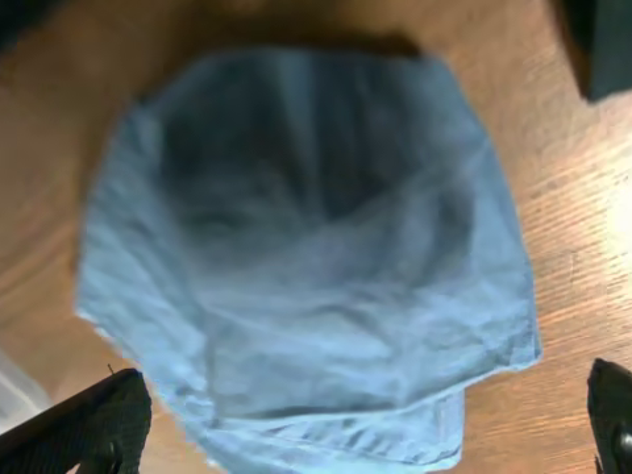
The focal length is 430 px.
Query: Tell me the distance from the viewpoint to the spot at (535, 87). Report lengths in cm. Digits only.
Result: 12.6
Query: Tell me the distance from the viewpoint to the spot at (435, 38). Report lengths in cm. Digits only.
Result: 12.8
Query: Tell me the distance from the viewpoint to the spot at (108, 415). Report lengths in cm. Digits only.
Result: 8.6
Query: Tell me the distance from the viewpoint to the spot at (400, 396). Report lengths in cm. Digits only.
Result: 17.6
